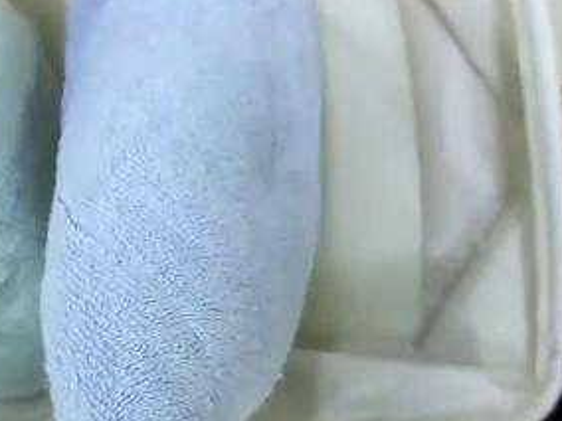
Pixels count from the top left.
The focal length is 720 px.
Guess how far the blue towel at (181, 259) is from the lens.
approximately 14.3 cm
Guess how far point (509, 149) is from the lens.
approximately 27.3 cm
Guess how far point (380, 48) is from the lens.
approximately 33.0 cm
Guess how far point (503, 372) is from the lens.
approximately 25.4 cm
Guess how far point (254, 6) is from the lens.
approximately 18.1 cm
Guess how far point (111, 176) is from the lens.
approximately 14.9 cm
